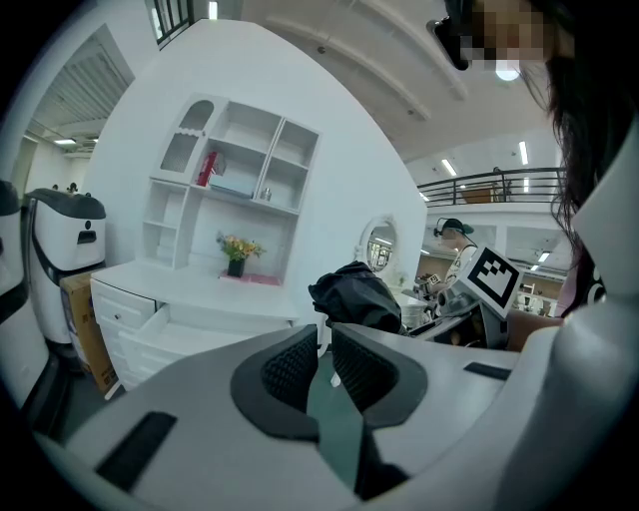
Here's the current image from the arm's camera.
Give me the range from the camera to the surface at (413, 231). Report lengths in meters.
roughly 1.866 m
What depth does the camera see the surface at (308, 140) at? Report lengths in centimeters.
roughly 100.7 cm
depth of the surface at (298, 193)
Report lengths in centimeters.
roughly 103.8 cm
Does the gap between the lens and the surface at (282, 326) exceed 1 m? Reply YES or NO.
NO
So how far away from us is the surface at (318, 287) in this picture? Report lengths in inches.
roughly 8.3 in
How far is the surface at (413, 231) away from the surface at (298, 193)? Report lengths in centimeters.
roughly 165.8 cm
